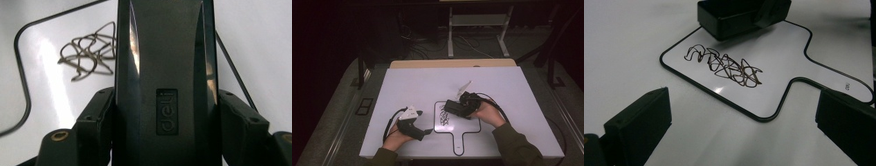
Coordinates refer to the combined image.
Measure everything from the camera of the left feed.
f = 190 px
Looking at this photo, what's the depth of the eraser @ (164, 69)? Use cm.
7.9 cm
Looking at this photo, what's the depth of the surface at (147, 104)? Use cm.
7.7 cm
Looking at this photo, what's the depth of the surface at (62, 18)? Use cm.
16.5 cm
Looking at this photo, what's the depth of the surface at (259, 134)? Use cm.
6.2 cm
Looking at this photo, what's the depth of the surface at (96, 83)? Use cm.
15.1 cm
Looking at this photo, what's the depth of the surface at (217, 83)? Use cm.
8.0 cm
